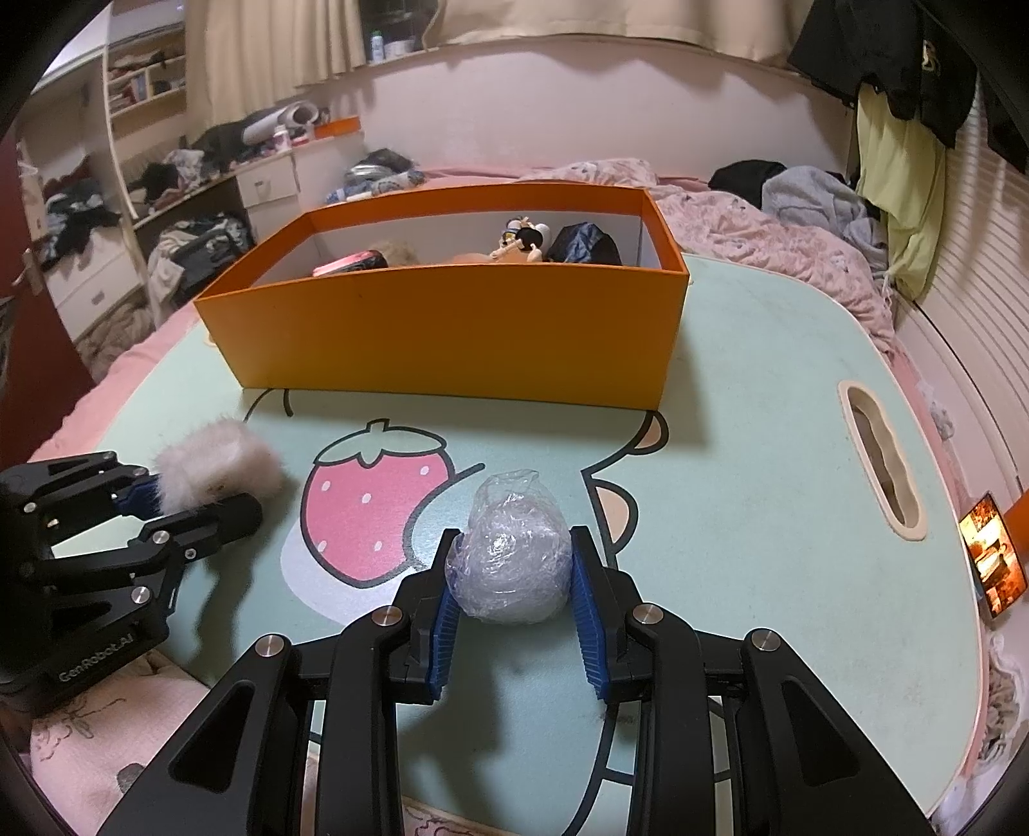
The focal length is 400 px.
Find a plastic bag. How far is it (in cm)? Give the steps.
Location: (509, 567)
Edges: (455, 546), (571, 546)
Apparent size = 571 - 455 = 116 px
True size ~ 3.1 cm
Distance from the camera = focal length * true size / apparent size = 400 * 3.1 / 116 = 10.7 cm
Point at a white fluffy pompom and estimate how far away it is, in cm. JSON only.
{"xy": [223, 460], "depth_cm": 12.1}
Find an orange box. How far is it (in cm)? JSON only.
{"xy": [523, 332], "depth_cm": 14.1}
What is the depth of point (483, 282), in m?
0.126
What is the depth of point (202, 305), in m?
0.155
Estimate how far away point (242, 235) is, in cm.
125.3
